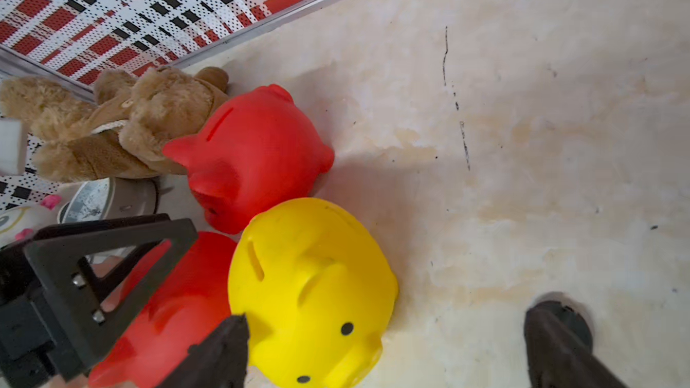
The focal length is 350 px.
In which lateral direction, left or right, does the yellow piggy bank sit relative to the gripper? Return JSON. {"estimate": "left"}
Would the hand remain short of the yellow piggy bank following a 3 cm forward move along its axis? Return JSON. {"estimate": true}
